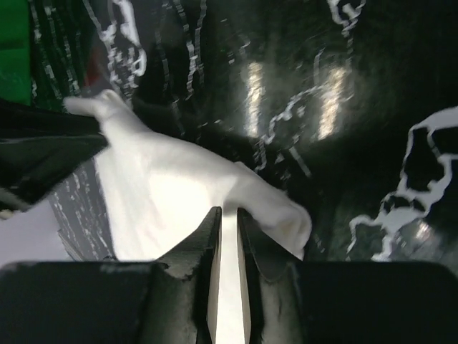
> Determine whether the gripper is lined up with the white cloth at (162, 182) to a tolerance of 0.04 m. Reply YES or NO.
NO
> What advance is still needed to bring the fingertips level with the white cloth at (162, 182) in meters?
approximately 0.038 m
